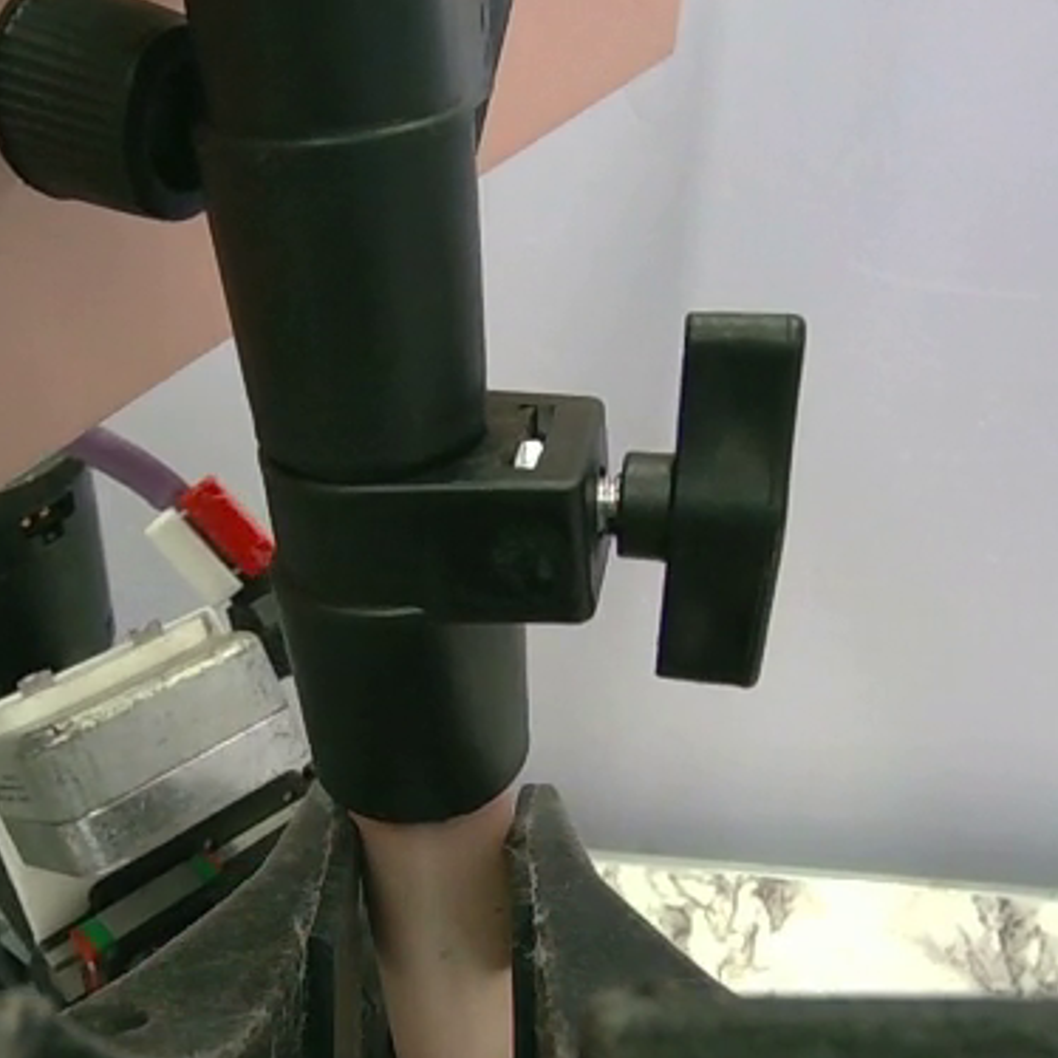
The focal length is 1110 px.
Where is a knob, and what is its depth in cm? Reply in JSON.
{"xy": [702, 510], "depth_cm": 10.8}
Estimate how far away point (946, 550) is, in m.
0.53
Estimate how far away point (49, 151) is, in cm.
10.3
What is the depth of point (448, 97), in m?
0.09
